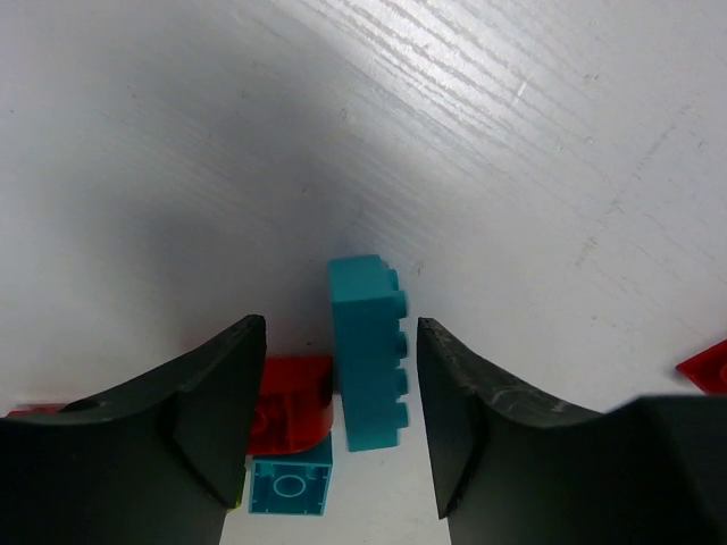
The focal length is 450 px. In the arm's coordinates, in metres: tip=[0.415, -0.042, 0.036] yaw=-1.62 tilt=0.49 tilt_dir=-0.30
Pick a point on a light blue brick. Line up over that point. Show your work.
Light blue brick: pixel (368, 358)
Going straight down, the gripper lands at: (338, 326)
Error right in the image ≈ 0.008 m
Error up in the image ≈ -0.006 m
Image right, in the arm's axes = (cos(yaw), sin(yaw)) = (cos(-1.62), sin(-1.62)) = (-0.049, -0.999)
Image up, in the arm's axes = (-sin(yaw), cos(yaw)) = (0.999, -0.049)
Move = error right × image right + error up × image up = 0.008 × (-0.049, -0.999) + (-0.006) × (0.999, -0.049) = (-0.006, -0.008) m
New position = tip + move = (0.415, -0.042) + (-0.006, -0.008) = (0.409, -0.050) m
Distance to move = √((-0.006)² + (-0.008)²) = 0.010 m
Lined up already (within 0.02 m)? 0.010 < 0.02, so yes
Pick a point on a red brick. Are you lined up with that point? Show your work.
Red brick: pixel (290, 404)
Going straight down, the gripper lands at: (338, 326)
Error right in the image ≈ -0.018 m
Error up in the image ≈ -0.032 m
Image right, in the arm's axes = (cos(yaw), sin(yaw)) = (cos(-1.62), sin(-1.62)) = (-0.049, -0.999)
Image up, in the arm's axes = (-sin(yaw), cos(yaw)) = (0.999, -0.049)
Move = error right × image right + error up × image up = -0.018 × (-0.049, -0.999) + (-0.032) × (0.999, -0.049) = (-0.031, 0.020) m
New position = tip + move = (0.415, -0.042) + (-0.031, 0.020) = (0.384, -0.022) m
Distance to move = √((-0.031)² + 0.020²) = 0.037 m
Lined up (within 0.02 m)? 0.037 ≥ 0.02, so no
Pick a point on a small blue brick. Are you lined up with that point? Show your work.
Small blue brick: pixel (290, 488)
Going straight down, the gripper lands at: (338, 326)
Error right in the image ≈ -0.021 m
Error up in the image ≈ -0.078 m
Image right, in the arm's axes = (cos(yaw), sin(yaw)) = (cos(-1.62), sin(-1.62)) = (-0.049, -0.999)
Image up, in the arm's axes = (-sin(yaw), cos(yaw)) = (0.999, -0.049)
Move = error right × image right + error up × image up = -0.021 × (-0.049, -0.999) + (-0.078) × (0.999, -0.049) = (-0.077, 0.025) m
New position = tip + move = (0.415, -0.042) + (-0.077, 0.025) = (0.338, -0.017) m
Distance to move = √((-0.077)² + 0.025²) = 0.081 m
Lined up (within 0.02 m)? 0.081 ≥ 0.02, so no
